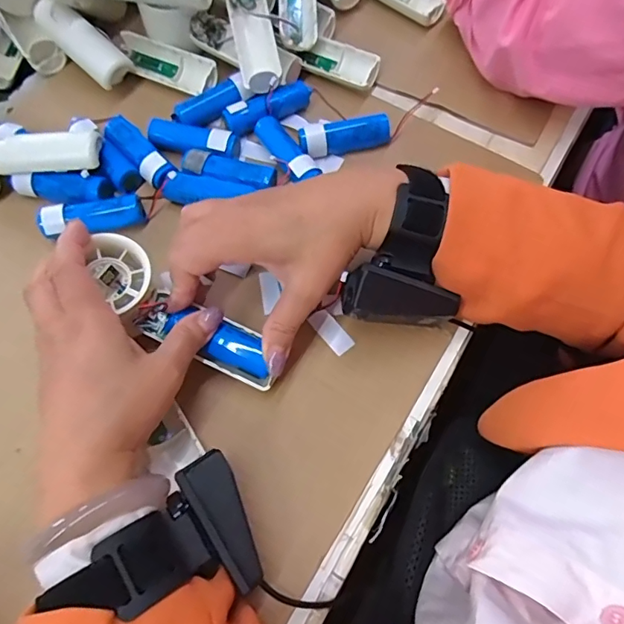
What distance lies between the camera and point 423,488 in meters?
0.374

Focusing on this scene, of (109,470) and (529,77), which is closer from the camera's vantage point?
(109,470)

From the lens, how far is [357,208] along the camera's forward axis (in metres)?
0.287

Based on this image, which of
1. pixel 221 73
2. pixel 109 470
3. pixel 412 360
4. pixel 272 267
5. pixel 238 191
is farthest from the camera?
pixel 221 73

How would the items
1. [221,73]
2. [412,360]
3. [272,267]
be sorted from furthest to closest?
[221,73] → [412,360] → [272,267]

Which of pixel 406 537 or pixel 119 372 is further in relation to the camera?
pixel 406 537

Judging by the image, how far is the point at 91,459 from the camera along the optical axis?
232mm

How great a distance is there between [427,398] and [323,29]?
13.16 inches

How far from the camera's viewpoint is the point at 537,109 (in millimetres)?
414

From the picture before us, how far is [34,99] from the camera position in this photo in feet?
1.437

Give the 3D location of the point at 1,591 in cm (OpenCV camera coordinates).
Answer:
(-17.9, 16.1, 28.4)

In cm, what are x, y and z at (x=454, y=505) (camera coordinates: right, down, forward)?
(10.4, 14.1, 35.9)

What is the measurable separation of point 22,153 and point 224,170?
0.149 meters

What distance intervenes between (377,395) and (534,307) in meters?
0.114

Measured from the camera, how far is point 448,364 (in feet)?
1.105

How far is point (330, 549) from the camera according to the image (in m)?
0.293

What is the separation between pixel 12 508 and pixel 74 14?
1.264 feet

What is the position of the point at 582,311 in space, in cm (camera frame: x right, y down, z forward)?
(16.9, 0.0, 30.9)

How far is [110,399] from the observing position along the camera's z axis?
0.249 metres

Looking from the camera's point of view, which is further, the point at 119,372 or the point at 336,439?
the point at 336,439

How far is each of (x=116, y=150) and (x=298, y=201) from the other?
0.185m

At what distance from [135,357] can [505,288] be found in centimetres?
22.0

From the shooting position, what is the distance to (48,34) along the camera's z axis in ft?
1.381
